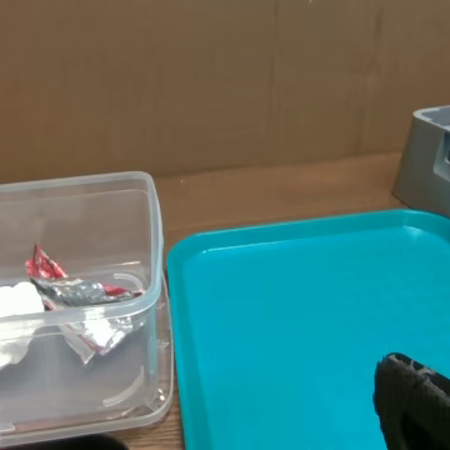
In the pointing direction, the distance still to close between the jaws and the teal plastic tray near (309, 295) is 23cm.
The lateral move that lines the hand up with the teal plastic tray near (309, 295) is 11cm to the right.
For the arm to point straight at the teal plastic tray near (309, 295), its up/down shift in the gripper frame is 14cm down.
